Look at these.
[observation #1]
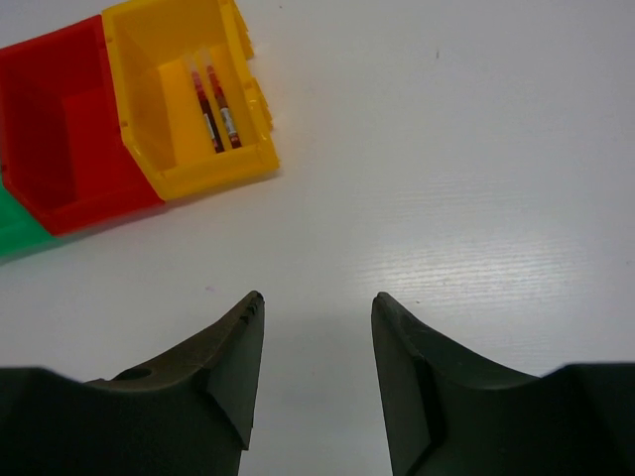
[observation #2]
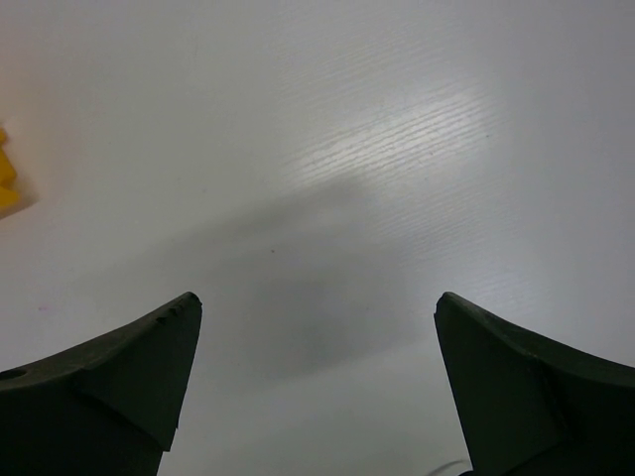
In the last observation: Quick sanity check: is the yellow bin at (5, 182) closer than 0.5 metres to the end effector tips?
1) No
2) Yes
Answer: 2
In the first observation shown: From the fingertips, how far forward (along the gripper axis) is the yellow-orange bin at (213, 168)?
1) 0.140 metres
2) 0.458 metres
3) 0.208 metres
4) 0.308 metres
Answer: 3
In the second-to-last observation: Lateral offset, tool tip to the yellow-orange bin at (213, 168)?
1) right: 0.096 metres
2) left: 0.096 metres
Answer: 2
